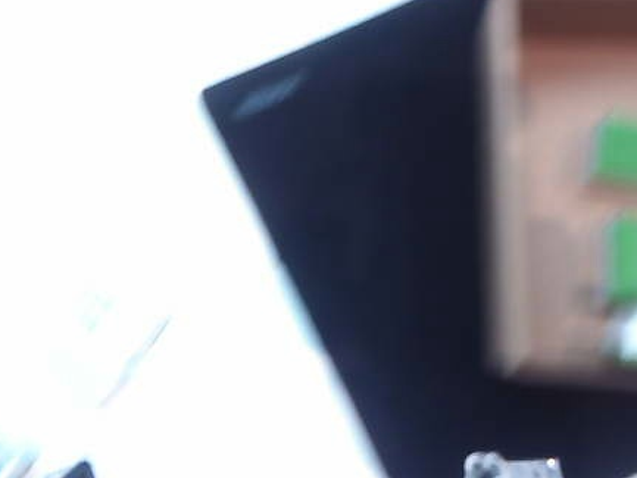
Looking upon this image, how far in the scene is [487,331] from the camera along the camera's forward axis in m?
0.342

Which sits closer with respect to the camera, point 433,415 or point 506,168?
point 506,168

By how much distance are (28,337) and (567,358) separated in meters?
0.281

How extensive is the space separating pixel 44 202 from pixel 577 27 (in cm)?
30.0

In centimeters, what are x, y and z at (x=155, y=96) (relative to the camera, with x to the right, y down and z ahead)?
(-9.1, -8.0, 37.5)

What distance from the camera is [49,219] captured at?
0.370 meters

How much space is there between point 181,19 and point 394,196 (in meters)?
0.158

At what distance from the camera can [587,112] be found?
349 millimetres

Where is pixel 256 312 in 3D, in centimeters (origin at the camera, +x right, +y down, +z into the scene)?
(-3.3, 3.9, 35.5)

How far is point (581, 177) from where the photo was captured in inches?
13.59

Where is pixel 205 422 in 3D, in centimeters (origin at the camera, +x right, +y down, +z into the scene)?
(-5.8, 9.5, 35.0)

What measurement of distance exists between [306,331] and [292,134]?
107 millimetres

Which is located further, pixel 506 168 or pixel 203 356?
pixel 203 356

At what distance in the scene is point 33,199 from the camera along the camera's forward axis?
0.373 meters

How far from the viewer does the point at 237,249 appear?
36.0 centimetres

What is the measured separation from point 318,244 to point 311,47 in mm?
111

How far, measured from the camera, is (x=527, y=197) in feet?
1.134

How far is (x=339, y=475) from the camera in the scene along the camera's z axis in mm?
341

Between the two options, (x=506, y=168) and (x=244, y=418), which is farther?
(x=244, y=418)

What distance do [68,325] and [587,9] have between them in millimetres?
309

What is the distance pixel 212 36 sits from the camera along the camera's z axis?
0.377 metres
